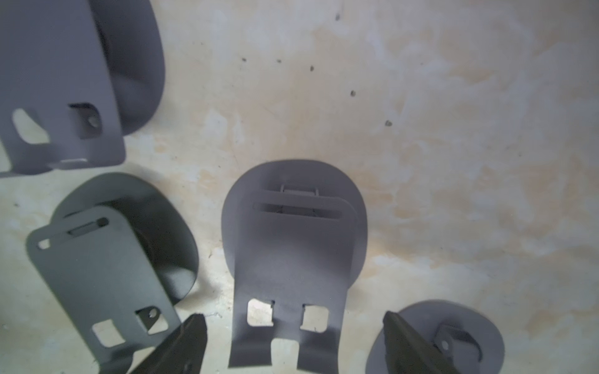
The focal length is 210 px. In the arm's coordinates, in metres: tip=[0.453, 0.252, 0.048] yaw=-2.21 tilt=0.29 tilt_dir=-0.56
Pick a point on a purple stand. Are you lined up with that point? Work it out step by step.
Purple stand: at (291, 242)
Going straight down, the gripper lands at: (297, 296)
Offset right in the image ≈ -0.003 m
Offset up in the image ≈ 0.028 m
Image right, in the arm's axes = (cos(yaw), sin(yaw)) = (cos(-2.21), sin(-2.21)) = (-0.597, -0.803)
Image up, in the arm's axes = (-sin(yaw), cos(yaw)) = (0.803, -0.597)
Move = offset right × image right + offset up × image up = -0.003 × (-0.597, -0.803) + 0.028 × (0.803, -0.597) = (0.024, -0.014) m
New position = tip + move = (0.453, 0.252) + (0.024, -0.014) = (0.477, 0.238) m
Distance to move = √(0.024² + (-0.014)²) = 0.028 m
Lined up (within 0.02 m)? 0.028 ≥ 0.02, so no
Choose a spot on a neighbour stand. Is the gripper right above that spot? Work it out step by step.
Neighbour stand: at (107, 275)
Going straight down, the gripper lands at: (297, 296)
Offset right in the image ≈ -0.098 m
Offset up in the image ≈ 0.011 m
Image right, in the arm's axes = (cos(yaw), sin(yaw)) = (cos(-2.21), sin(-2.21)) = (-0.597, -0.803)
Image up, in the arm's axes = (-sin(yaw), cos(yaw)) = (0.803, -0.597)
Move = offset right × image right + offset up × image up = -0.098 × (-0.597, -0.803) + 0.011 × (0.803, -0.597) = (0.067, 0.072) m
New position = tip + move = (0.453, 0.252) + (0.067, 0.072) = (0.520, 0.324) m
Distance to move = √(0.067² + 0.072²) = 0.098 m
Lined up (within 0.02 m)? 0.098 ≥ 0.02, so no
